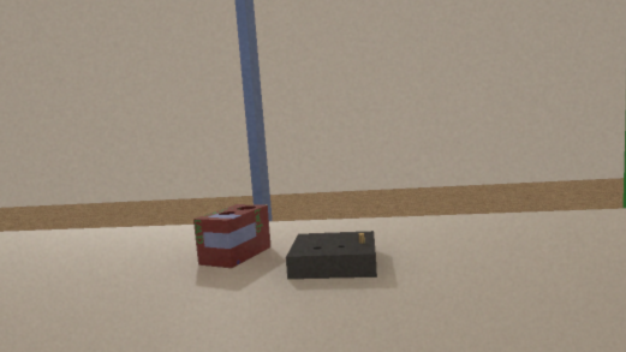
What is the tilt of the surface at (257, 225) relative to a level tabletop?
About 90 degrees
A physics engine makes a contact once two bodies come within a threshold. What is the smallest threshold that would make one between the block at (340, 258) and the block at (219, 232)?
About 4.4 centimeters
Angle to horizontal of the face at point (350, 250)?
About 2 degrees
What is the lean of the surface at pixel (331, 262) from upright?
About 1 degree
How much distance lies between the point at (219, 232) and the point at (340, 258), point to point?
About 13.4 centimeters
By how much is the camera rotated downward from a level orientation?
About 7 degrees
